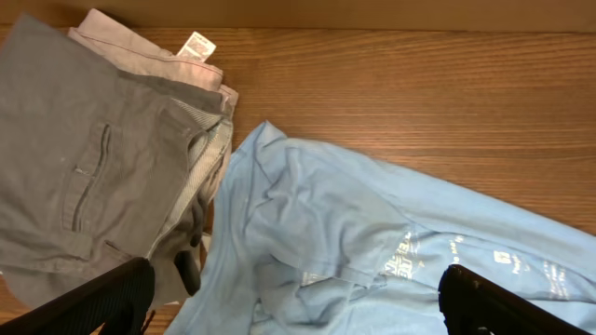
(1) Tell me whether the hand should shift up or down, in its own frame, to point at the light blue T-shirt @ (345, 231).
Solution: The gripper should go down.
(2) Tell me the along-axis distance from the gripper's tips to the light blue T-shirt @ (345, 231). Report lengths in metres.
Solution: 0.232 metres ahead.
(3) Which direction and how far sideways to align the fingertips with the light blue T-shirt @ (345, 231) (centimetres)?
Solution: Best guess: 5.7 centimetres to the right.
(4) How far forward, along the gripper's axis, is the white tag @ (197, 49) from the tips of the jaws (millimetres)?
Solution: About 365 millimetres along the axis.
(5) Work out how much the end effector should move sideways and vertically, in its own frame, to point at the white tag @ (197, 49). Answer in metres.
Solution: You'd move 0.137 metres to the left and 0.037 metres up.
